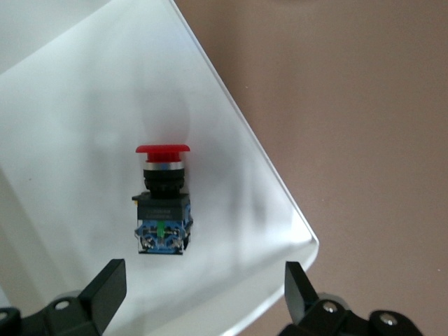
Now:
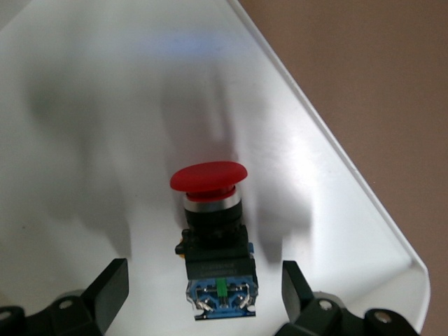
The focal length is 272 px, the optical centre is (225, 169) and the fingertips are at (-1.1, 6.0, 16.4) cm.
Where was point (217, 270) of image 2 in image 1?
[158, 214]
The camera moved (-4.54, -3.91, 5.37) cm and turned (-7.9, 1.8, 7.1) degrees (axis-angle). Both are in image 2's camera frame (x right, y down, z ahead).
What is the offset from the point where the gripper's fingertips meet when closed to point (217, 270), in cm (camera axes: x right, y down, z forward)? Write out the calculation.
Match in image 1: (158, 214)
Lens distortion: small
With the camera's turn undone = (158, 214) rotated by (7.9, -1.8, -7.1) degrees = (154, 185)
Parallax in y = 185 − 270 = -85 px
Pixels from centre = 185 − 169 = 16 px
Depth = (focal length × move down − pixels from centre × move ahead) ÷ parallax = (272 × (-3.91) − 16 × 5.37) ÷ (-85) = (-1063.52 − 85.92) ÷ (-85) = -1149.44 ÷ (-85) = 13.5 cm
Right of the camera = (x − centre x) × depth ÷ focal length = (217 − 225) × 13.5 ÷ 272 = -0.4 cm
Down from the camera = (y − centre y) × depth ÷ focal length = (270 − 169) × 13.5 ÷ 272 = 5.0 cm
Offset = (right, down, depth) − fingertips = (-0.4, 5.0, 13.5) − (-1.1, 6.0, 16.4) = (0.7, -1.0, -2.9) cm
If I closed now, would that point be between the fingertips? maybe
